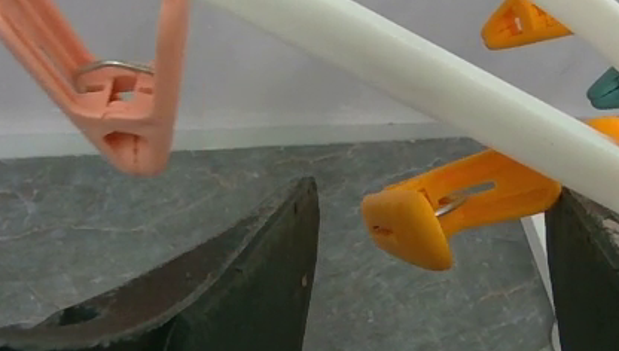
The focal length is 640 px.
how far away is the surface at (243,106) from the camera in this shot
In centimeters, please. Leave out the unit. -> 62.1
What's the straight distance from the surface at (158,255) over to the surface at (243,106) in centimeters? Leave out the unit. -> 15.3
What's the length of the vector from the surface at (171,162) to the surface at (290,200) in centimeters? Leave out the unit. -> 48.9
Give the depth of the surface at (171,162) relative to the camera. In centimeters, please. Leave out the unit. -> 60.2
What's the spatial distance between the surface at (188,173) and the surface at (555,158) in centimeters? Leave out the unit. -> 51.7
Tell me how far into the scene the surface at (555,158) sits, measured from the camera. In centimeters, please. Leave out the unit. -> 10.4
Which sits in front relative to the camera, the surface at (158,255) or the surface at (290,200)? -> surface at (290,200)
